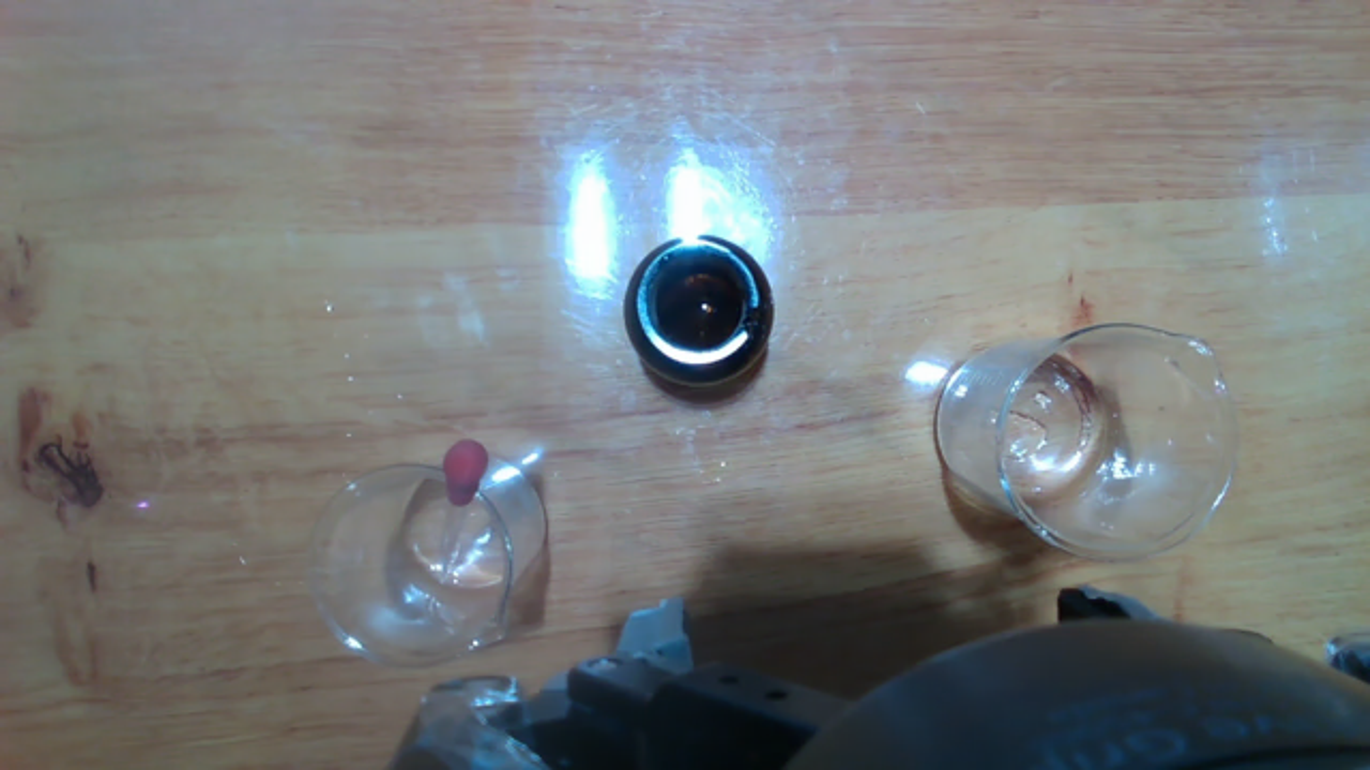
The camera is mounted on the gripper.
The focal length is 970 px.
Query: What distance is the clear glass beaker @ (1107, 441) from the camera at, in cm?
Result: 42.5 cm
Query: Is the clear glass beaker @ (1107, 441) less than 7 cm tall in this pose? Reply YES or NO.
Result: NO
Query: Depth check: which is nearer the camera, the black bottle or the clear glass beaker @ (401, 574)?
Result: the black bottle
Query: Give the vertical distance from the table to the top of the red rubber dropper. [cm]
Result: 12.2 cm
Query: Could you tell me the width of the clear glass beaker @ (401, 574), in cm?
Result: 10.3 cm
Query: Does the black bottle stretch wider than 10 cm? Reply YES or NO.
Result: NO
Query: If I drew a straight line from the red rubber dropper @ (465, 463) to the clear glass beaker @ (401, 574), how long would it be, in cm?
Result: 14.7 cm
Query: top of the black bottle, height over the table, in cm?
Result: 10.0 cm
